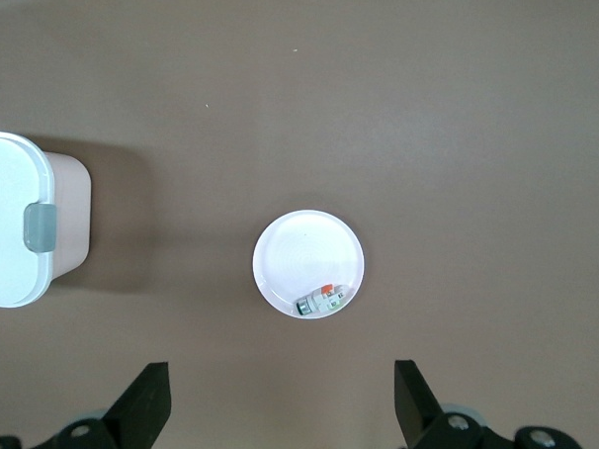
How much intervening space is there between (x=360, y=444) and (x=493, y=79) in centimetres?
66.3

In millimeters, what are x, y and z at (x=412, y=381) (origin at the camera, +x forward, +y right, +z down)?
(127, 38, 53)

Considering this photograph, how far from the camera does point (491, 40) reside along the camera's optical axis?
0.588m

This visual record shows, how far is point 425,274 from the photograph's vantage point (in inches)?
25.11

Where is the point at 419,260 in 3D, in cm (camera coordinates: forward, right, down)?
(63.6, 20.1, 6.0)

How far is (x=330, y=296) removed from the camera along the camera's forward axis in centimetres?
62.7

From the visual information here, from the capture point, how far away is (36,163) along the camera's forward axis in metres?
0.503

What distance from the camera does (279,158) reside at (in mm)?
634

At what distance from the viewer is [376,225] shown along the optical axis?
0.635m

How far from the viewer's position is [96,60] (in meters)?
0.636

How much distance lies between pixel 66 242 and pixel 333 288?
0.420 metres

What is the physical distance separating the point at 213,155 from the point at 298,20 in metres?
0.255

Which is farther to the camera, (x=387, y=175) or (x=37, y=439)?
(x=37, y=439)

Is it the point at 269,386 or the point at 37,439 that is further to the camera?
the point at 37,439

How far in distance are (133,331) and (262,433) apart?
0.978 feet

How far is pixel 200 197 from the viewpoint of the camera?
25.61 inches

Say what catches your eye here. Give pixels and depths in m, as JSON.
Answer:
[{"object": "white plate", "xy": [300, 248], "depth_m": 0.640}]

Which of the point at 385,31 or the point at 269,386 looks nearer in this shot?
the point at 385,31
